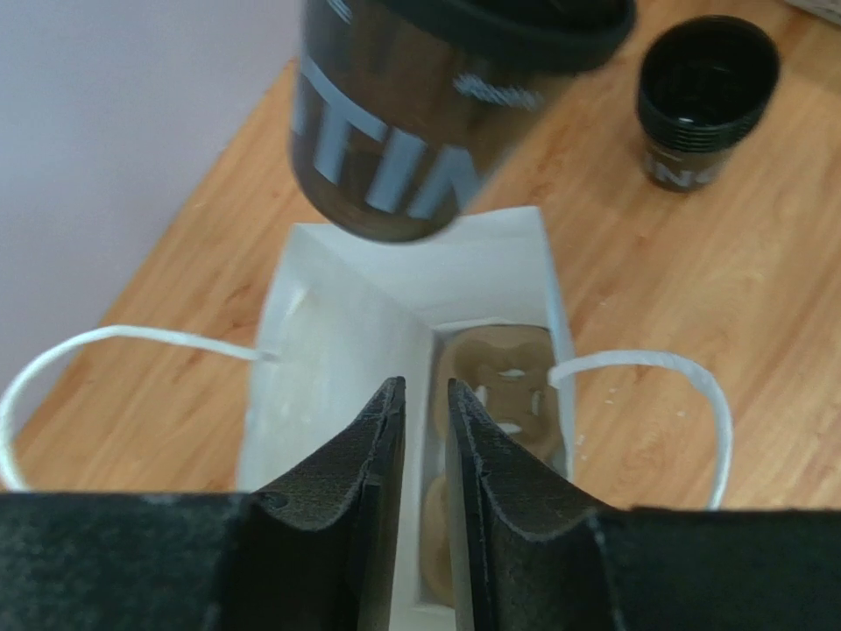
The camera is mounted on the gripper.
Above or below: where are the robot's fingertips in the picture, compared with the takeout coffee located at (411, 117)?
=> below
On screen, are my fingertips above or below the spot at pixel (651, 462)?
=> above
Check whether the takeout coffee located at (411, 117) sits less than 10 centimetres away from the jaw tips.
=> yes
